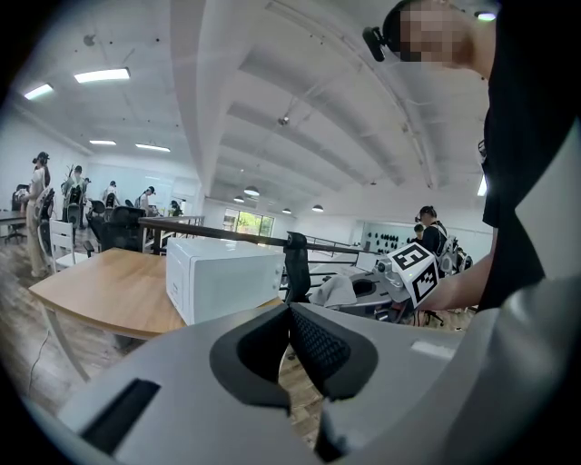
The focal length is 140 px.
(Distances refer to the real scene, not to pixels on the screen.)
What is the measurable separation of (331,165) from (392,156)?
6.344ft

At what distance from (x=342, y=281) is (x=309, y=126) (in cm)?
365.2

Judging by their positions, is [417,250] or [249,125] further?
[249,125]

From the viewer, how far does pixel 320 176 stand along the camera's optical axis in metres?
5.15

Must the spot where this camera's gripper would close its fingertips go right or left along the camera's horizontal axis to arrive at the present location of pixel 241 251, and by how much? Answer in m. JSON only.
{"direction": "left", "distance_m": 0.204}

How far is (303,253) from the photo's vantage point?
150.2 cm

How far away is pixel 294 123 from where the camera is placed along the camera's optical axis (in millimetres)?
2663

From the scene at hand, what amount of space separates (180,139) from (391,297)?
5.56 meters

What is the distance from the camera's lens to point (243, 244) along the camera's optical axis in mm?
703

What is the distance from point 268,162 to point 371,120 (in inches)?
133.35

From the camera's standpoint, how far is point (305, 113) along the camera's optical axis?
7.557 ft

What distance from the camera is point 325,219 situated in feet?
19.34

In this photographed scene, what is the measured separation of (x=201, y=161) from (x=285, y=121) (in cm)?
175.0

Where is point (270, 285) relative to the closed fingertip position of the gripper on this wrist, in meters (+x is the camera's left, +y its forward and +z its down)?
(0.096, 0.524, 0.196)

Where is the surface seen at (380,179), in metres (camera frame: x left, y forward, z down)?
(-3.404, 4.366, -2.035)

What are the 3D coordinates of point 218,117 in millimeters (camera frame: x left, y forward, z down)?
(1433, 2093, -2353)

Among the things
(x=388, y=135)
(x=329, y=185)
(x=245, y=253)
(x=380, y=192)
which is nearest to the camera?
(x=245, y=253)

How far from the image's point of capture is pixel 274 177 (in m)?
5.41

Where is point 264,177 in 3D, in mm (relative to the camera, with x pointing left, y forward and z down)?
(1027, 5418, -2346)

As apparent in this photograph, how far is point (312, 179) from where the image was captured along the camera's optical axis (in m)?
5.06

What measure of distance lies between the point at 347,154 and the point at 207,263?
446.2 centimetres

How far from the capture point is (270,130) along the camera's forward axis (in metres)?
3.00

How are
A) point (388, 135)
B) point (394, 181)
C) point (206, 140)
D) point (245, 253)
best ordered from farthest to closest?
point (394, 181), point (388, 135), point (206, 140), point (245, 253)

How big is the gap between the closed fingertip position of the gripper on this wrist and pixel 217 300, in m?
0.39

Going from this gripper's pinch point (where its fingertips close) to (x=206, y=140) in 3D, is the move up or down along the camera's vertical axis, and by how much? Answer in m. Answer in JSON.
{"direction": "up", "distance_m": 1.722}

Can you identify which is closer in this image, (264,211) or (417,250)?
(417,250)

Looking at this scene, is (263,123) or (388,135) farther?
(263,123)
